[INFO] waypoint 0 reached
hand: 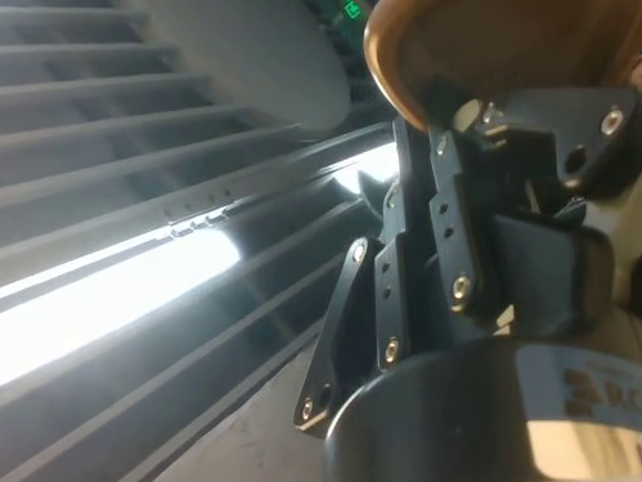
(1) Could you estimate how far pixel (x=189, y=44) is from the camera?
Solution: ~3.45 m
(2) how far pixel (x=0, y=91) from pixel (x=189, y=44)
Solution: ~1.07 m
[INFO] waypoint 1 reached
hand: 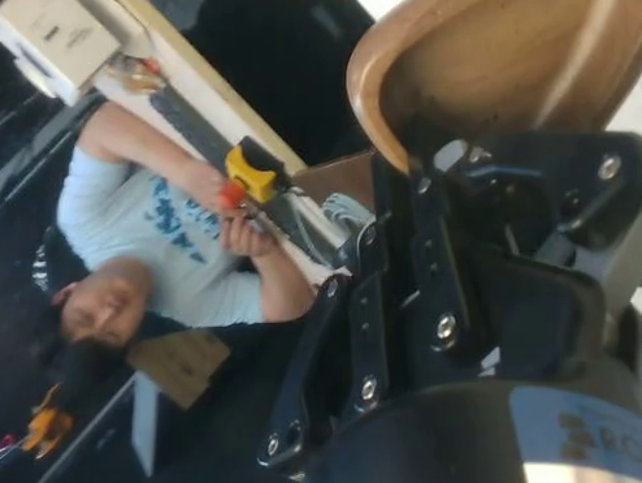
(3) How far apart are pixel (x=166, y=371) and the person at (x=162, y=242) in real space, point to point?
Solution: ~1.51 m
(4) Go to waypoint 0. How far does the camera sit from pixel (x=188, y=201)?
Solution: ~2.75 m
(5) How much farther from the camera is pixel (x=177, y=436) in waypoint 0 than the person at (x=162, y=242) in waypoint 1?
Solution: 0.52 m
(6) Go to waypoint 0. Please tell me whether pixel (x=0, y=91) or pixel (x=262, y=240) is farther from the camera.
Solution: Pixel (x=262, y=240)
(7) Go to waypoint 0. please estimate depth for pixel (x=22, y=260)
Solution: ~2.18 m
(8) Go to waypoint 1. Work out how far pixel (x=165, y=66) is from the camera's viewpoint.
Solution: ~1.20 m
